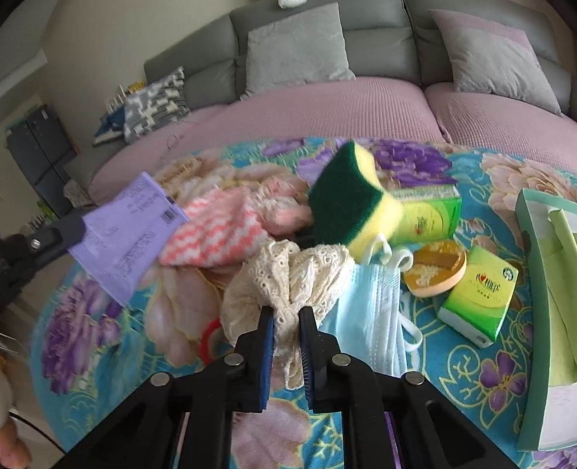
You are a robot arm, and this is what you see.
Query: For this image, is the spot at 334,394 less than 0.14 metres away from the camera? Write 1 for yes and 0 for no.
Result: 1
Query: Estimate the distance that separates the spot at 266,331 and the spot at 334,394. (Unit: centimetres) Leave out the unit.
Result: 4.0
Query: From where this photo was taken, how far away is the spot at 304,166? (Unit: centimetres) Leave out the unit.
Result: 31.5
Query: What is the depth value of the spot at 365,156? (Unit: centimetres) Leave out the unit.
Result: 19.0
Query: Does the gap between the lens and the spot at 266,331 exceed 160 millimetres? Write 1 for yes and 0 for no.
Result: 0
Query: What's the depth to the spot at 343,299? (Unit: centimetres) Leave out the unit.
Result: 12.8
